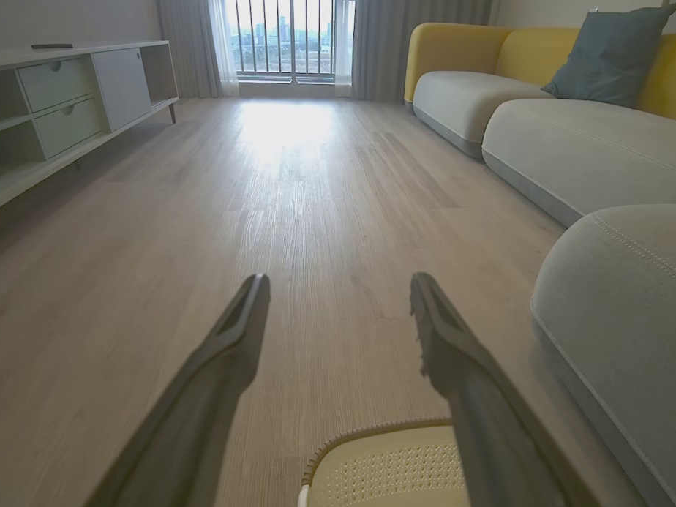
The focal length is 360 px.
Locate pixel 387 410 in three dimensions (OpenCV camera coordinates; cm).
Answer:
(8.7, 27.9, 63.9)

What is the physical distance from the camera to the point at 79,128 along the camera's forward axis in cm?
131.2

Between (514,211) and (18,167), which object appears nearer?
(18,167)

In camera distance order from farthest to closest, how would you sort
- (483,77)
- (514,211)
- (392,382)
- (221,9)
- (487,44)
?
(221,9) → (487,44) → (483,77) → (514,211) → (392,382)

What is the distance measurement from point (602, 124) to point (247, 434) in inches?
51.79

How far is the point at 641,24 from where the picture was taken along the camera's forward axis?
52.95 inches

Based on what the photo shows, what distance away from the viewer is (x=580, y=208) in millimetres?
1072

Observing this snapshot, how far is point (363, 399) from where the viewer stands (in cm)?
65.7

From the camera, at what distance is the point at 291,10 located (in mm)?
3127

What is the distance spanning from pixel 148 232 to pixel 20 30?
46.21 inches

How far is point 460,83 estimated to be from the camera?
6.523 ft

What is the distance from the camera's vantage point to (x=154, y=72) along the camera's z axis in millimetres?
1985

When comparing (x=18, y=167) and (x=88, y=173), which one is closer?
(x=18, y=167)

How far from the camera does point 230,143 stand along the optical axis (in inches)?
79.88

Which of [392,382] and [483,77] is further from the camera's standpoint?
[483,77]

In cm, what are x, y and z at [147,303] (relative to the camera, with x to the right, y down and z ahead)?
(-45.7, 12.1, 87.3)

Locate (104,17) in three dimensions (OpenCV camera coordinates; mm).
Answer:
(-1391, -1404, 2070)

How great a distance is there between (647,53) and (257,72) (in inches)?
118.33

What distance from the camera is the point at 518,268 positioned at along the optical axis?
102.4 cm

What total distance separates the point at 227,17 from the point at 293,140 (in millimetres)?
1792

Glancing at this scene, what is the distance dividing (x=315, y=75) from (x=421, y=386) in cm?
342.5

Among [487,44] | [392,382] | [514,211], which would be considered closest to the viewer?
[392,382]

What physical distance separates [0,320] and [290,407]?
714mm
